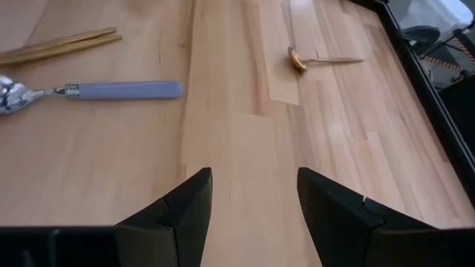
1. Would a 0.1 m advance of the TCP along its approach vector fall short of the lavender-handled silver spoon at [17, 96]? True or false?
false
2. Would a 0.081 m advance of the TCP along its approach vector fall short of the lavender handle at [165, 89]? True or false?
true
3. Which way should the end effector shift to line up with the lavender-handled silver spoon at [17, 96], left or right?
left
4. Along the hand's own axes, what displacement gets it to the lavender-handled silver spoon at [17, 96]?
0.171 m left; 0.021 m up; 0.077 m forward
